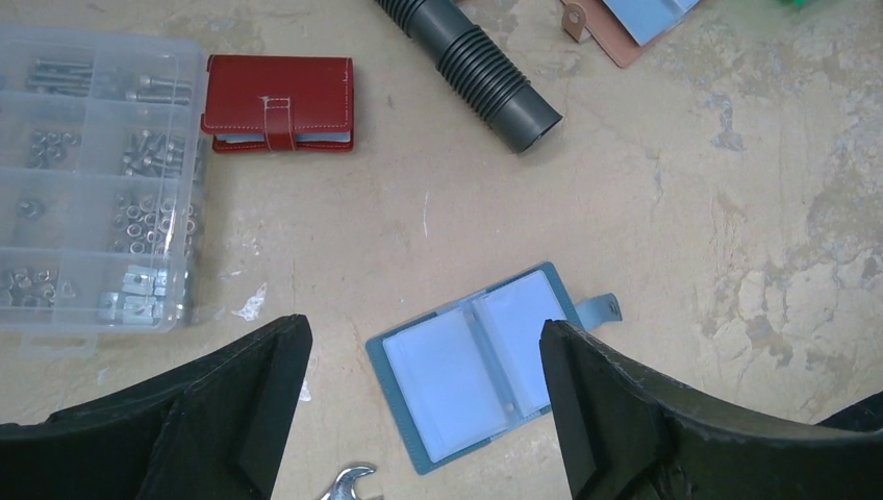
[INFO] remaining stroke from the gripper tips to the wrench: 1.6 centimeters
[INFO] required lateral move for the black hose: right
[INFO] the red wallet forward separation from fingertips along the gripper's axis: 21.7 centimeters
[INFO] remaining stroke from the gripper tips to the black hose: 24.9 centimeters
